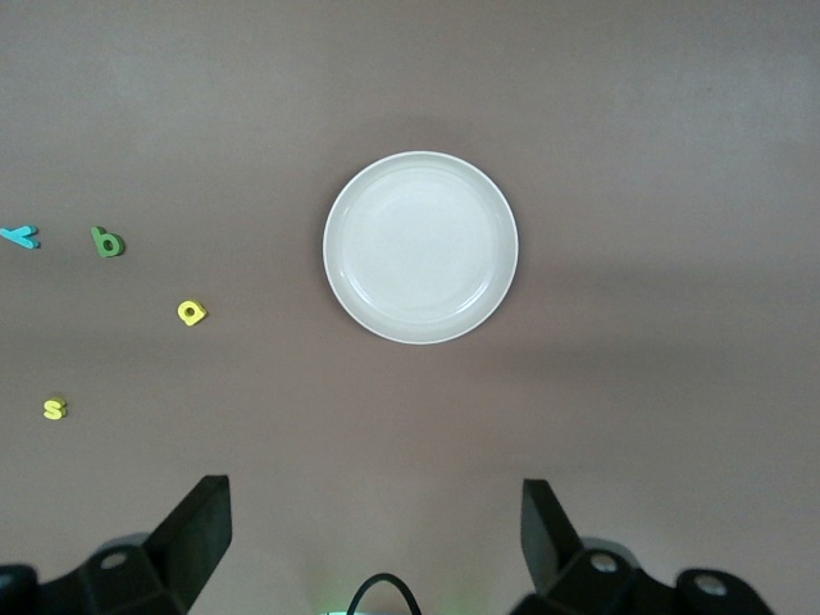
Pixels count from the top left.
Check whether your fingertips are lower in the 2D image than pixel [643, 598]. Nope.
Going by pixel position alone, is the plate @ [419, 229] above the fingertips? Yep.
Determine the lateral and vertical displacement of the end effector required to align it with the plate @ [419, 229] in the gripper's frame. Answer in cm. Right: 2.1 cm, up: 10.1 cm.
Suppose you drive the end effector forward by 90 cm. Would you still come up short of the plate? Nope.
